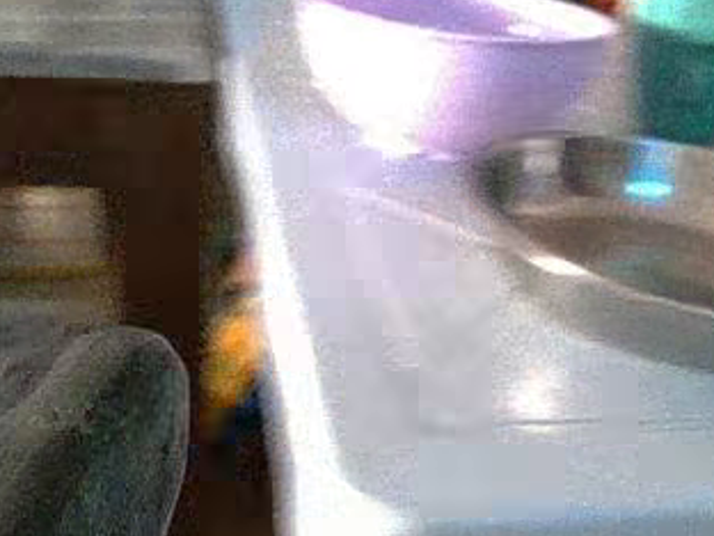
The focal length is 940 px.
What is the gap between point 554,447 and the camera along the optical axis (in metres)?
0.236

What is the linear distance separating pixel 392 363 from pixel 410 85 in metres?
0.150

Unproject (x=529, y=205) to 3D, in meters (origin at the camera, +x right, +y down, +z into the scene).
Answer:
(0.065, -0.023, 0.347)

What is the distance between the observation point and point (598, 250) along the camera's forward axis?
0.338 meters

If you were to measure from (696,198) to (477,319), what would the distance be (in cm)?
12.9

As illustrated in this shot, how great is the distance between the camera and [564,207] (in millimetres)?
355

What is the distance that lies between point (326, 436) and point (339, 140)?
8.91 inches

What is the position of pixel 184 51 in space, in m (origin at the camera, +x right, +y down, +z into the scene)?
(-0.099, -0.125, 0.559)

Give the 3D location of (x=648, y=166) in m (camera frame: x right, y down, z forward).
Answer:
(0.117, -0.041, 0.368)

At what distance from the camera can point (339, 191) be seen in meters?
0.386

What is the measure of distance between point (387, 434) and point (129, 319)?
44.3 centimetres

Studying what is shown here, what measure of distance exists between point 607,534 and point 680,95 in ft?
0.984

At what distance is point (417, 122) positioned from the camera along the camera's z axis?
0.393 m

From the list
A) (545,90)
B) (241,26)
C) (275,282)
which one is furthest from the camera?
(241,26)

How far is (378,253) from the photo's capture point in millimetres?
336

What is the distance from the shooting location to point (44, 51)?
537 mm

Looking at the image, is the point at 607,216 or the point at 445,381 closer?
the point at 445,381

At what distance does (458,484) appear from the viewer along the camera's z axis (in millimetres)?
220

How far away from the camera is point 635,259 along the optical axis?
33.6cm

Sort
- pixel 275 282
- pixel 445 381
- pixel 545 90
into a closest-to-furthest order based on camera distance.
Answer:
pixel 445 381 → pixel 275 282 → pixel 545 90

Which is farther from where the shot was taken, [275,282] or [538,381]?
[275,282]

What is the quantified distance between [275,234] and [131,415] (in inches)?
10.51

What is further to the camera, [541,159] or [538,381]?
[541,159]
